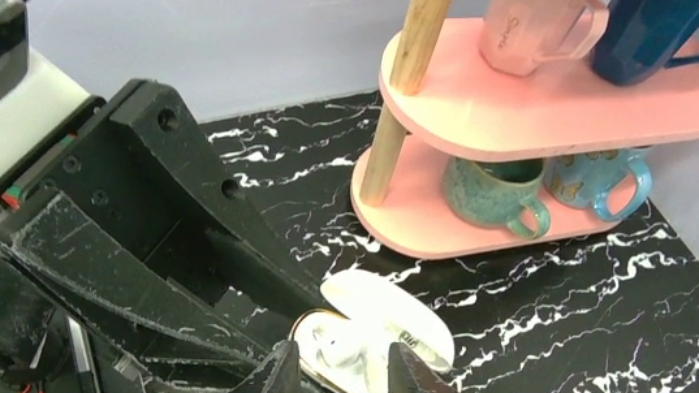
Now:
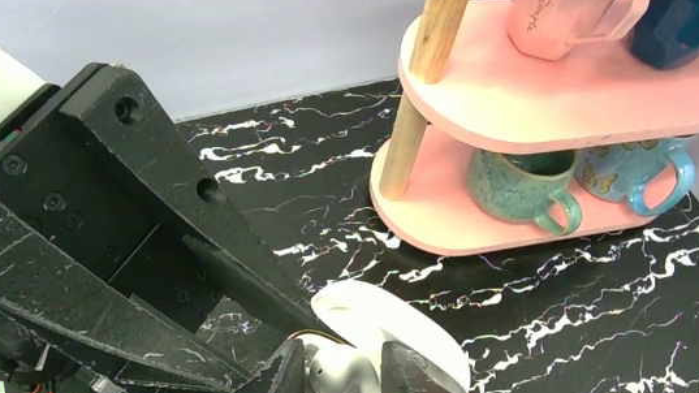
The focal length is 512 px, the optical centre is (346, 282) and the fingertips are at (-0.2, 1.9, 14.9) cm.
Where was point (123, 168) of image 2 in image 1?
[161, 169]
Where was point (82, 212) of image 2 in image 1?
[120, 207]
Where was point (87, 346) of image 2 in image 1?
[128, 322]
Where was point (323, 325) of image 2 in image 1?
[328, 304]
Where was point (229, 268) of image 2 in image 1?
[248, 257]
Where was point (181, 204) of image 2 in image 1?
[208, 201]
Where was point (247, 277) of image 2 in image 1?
[264, 265]
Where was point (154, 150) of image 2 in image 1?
[187, 154]
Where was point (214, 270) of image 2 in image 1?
[229, 260]
